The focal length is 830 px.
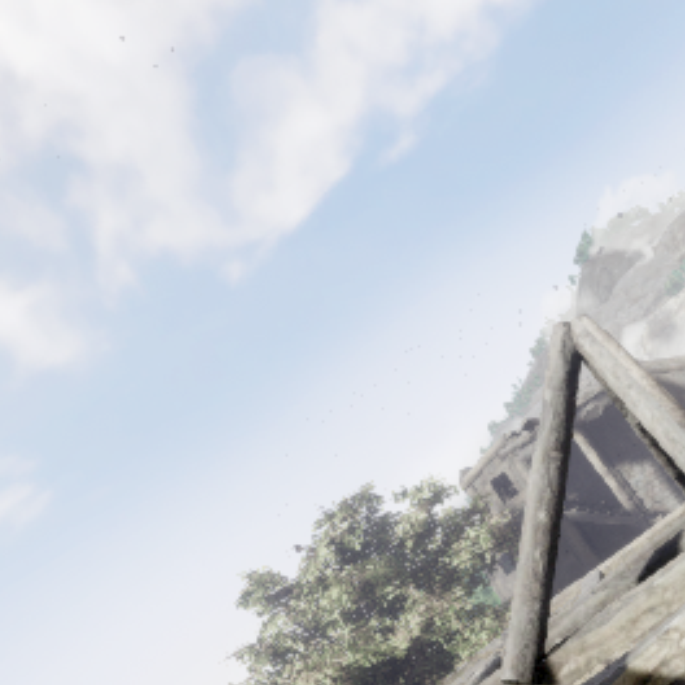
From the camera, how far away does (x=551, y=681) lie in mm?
8699

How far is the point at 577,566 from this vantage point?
2753cm

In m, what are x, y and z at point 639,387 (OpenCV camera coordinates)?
(3.23, 0.50, 8.56)

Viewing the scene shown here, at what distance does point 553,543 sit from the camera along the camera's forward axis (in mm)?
9373

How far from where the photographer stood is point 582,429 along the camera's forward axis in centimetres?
2983

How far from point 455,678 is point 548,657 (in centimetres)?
718

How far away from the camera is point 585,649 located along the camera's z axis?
860 cm

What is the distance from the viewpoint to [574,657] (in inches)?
340

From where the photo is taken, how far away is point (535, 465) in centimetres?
994

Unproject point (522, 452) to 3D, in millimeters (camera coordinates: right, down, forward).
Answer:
(6473, 3989, 28586)

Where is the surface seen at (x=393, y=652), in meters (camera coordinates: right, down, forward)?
(1.41, 8.41, 21.66)

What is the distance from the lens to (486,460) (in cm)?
2926

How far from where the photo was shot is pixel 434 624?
21.9 m
